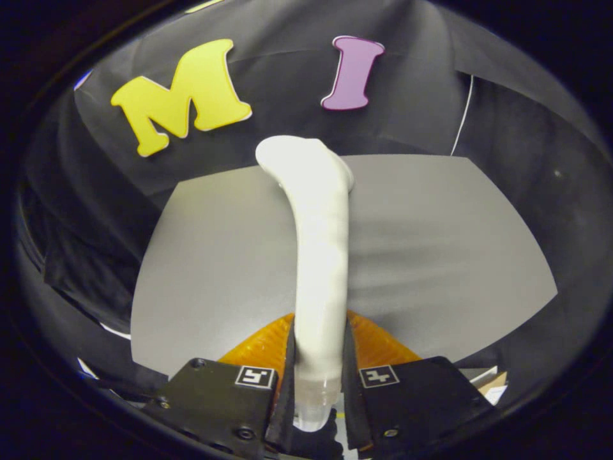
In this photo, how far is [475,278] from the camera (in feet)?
0.43

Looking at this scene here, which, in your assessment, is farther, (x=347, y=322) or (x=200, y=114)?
(x=200, y=114)

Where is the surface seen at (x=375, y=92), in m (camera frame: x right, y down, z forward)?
(0.183, -0.444, 0.425)

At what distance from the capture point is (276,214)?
208mm

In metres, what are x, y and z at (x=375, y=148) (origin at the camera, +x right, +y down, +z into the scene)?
(0.222, -0.312, 0.606)

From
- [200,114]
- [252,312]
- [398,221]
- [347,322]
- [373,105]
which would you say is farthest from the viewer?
[373,105]

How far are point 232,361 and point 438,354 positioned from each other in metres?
0.14

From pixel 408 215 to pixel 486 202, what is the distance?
13.7 cm

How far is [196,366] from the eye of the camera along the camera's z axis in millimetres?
57

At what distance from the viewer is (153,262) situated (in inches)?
7.05

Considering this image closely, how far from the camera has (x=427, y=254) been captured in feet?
0.51

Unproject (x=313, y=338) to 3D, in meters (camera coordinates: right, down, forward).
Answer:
(0.003, 0.071, 0.103)

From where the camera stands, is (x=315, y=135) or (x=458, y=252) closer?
(x=458, y=252)

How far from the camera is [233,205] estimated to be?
0.23 m

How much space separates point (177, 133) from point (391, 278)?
0.58 m

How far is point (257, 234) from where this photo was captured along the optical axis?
0.19m

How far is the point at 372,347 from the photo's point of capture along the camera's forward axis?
8.6 cm

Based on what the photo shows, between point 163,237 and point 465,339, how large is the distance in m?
0.32

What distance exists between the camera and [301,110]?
0.47 m

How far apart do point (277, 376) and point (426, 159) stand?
35.3cm

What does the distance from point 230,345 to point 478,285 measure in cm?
21.2

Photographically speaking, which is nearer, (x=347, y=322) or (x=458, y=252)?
(x=347, y=322)

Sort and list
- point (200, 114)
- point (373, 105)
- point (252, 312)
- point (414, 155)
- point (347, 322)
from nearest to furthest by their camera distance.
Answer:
point (347, 322), point (252, 312), point (414, 155), point (200, 114), point (373, 105)
